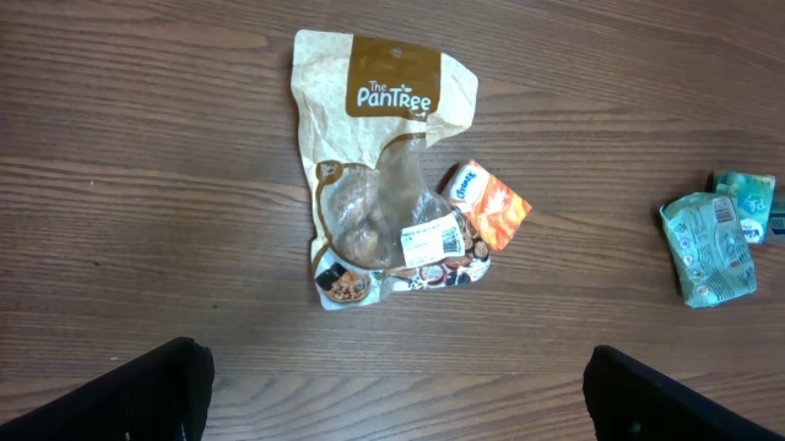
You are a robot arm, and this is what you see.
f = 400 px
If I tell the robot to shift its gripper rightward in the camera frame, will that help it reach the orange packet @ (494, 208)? yes
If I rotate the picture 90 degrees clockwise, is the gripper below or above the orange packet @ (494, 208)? above
